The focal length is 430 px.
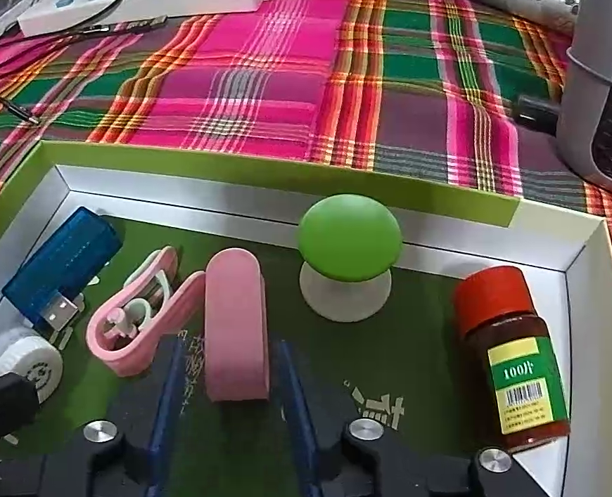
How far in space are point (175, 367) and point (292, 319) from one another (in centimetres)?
5.8

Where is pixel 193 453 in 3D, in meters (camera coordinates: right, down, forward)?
(-0.034, 0.066, 0.124)

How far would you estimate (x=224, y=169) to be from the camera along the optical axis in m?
0.16

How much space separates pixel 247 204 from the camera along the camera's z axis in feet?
0.56

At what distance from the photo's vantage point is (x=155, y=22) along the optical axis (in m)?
0.30

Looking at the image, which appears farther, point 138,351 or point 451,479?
point 138,351

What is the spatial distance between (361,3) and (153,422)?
1.122 feet

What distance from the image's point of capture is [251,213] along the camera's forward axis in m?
0.17

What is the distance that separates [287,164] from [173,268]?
0.06 metres

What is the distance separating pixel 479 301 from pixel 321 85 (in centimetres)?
15.5

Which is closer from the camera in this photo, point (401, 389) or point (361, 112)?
point (401, 389)

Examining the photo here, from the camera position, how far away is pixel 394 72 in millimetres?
247

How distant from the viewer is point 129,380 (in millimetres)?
138

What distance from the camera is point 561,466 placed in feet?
0.38

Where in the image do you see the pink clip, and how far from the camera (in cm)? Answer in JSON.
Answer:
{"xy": [236, 330], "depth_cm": 12.6}

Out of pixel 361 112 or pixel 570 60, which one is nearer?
pixel 570 60

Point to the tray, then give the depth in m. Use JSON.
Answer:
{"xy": [588, 302], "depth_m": 0.133}

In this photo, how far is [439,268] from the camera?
16.1 centimetres

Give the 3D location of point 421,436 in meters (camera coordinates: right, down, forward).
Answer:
(0.039, 0.060, 0.127)
